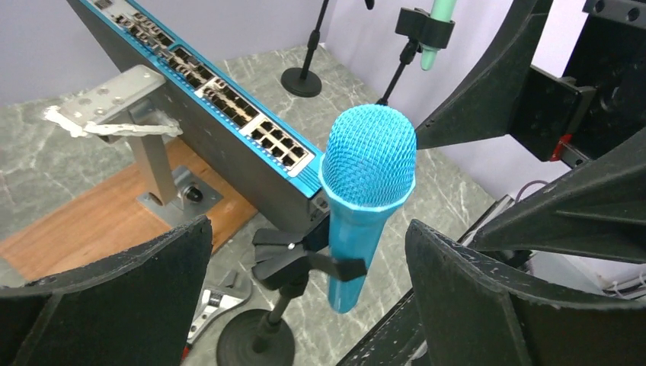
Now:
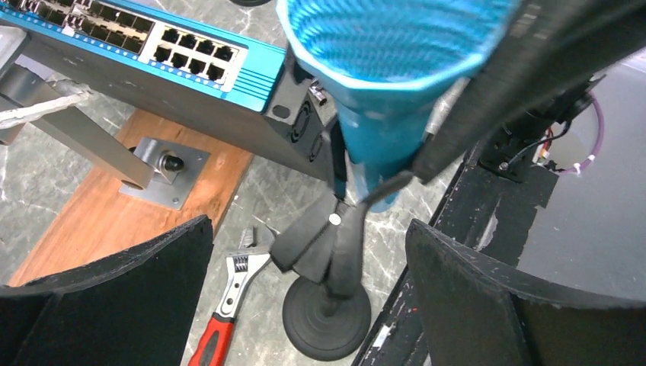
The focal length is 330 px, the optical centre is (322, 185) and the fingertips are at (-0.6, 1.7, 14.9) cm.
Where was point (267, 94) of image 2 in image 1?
[318, 188]
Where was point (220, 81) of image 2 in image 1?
[289, 168]
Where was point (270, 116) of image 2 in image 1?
[313, 202]
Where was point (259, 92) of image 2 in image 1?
[313, 186]
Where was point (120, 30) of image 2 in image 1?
[235, 108]
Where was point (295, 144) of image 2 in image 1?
[310, 222]
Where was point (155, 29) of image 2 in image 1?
[258, 117]
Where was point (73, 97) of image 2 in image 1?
[167, 128]
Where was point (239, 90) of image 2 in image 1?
[300, 179]
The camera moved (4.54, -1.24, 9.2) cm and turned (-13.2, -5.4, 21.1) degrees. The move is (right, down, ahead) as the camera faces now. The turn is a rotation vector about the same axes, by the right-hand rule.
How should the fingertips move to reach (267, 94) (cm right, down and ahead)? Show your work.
Same point in image 1: (318, 188)
Lens distortion: small
With the camera's turn undone = (318, 188) rotated by (13.2, 5.4, -21.1) degrees = (336, 108)
Shift in x = 336 − 267 = 69 px
Pixels from centre = 336 − 322 = 14 px
Depth = (focal length × move right − pixels from centre × move ahead) ÷ shift = (330 × 4.54 − 14 × 9.2) ÷ 69 = (1498.2 − 128.8) ÷ 69 = 1369.4 ÷ 69 = 19.8 cm
Right of the camera = (x − centre x) × depth ÷ focal length = (267 − 322) × 19.8 ÷ 330 = -3.3 cm
Down from the camera = (y − centre y) × depth ÷ focal length = (94 − 185) × 19.8 ÷ 330 = -5.5 cm
Offset = (right, down, depth) − fingertips = (-3.3, -5.5, 19.8) − (-0.6, 1.7, 14.9) = (-2.7, -7.2, 4.9) cm
Is that point where the fingertips would close? no
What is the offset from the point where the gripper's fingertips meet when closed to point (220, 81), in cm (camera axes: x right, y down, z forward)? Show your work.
Same point in image 1: (289, 168)
Lens distortion: small
With the camera's turn undone = (289, 168) rotated by (13.2, 5.4, -21.1) degrees = (301, 99)
Shift in x = 301 − 220 = 81 px
Pixels from centre = 301 − 322 = -21 px
Depth = (focal length × move right − pixels from centre × move ahead) ÷ shift = (330 × 4.54 − (-21) × 9.2) ÷ 81 = (1498.2 − (-193.2)) ÷ 81 = 1691.4 ÷ 81 = 20.9 cm
Right of the camera = (x − centre x) × depth ÷ focal length = (220 − 322) × 20.9 ÷ 330 = -6.5 cm
Down from the camera = (y − centre y) × depth ÷ focal length = (81 − 185) × 20.9 ÷ 330 = -6.6 cm
Offset = (right, down, depth) − fingertips = (-6.5, -6.6, 20.9) − (-0.6, 1.7, 14.9) = (-5.9, -8.3, 6.0) cm
Is that point where the fingertips would close? no
